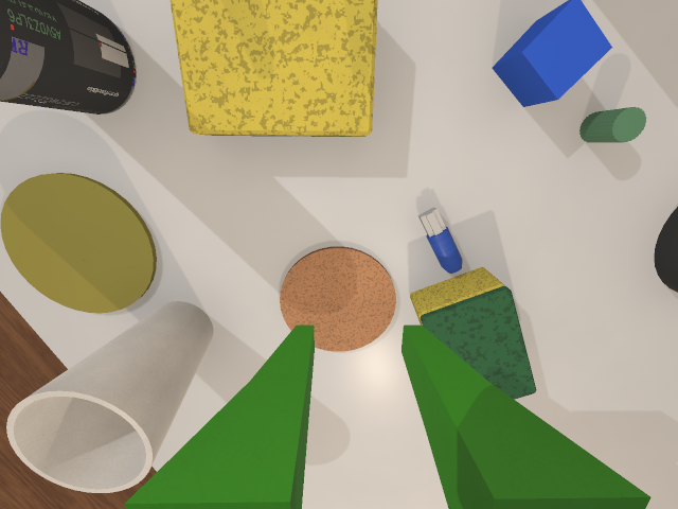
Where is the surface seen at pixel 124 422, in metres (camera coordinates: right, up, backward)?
(-0.129, -0.101, -0.180)

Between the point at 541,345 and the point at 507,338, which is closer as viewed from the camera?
the point at 507,338

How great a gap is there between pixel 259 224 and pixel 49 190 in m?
0.133

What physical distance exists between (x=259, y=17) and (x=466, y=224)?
0.545 feet

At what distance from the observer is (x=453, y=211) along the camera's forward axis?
0.200m

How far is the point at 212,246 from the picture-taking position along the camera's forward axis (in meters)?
0.209

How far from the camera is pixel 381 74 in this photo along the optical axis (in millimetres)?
173

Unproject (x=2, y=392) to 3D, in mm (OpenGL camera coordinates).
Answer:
(-443, -182, -395)

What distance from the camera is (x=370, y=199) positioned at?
0.648 ft

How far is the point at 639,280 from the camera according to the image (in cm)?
21.7

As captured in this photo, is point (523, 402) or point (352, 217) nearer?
point (352, 217)

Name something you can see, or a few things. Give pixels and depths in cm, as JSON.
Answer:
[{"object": "coaster", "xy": [339, 297], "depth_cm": 21.8}, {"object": "cube", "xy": [552, 54], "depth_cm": 14.4}, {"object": "cap", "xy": [613, 125], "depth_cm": 16.1}, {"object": "sponge", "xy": [278, 66], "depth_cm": 14.8}, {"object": "cup", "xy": [123, 384], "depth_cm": 14.2}, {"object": "plug", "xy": [441, 241], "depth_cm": 19.3}]

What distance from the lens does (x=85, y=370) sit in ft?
0.467

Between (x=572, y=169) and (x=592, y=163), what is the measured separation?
12 millimetres

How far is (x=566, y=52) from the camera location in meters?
0.143

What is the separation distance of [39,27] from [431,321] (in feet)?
0.741

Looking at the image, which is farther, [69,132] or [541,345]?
[541,345]

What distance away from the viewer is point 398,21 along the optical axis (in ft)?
0.540
